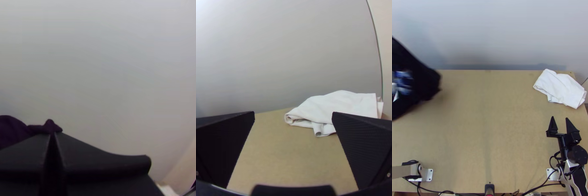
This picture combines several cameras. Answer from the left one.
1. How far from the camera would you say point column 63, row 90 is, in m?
0.498 meters.
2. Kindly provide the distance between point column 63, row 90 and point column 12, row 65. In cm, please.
20.2 centimeters.
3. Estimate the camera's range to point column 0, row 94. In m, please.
0.425 meters.
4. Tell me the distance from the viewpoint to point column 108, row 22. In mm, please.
457 millimeters.
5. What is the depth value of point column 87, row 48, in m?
0.469 meters.
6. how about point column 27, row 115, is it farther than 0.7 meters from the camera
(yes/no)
No.
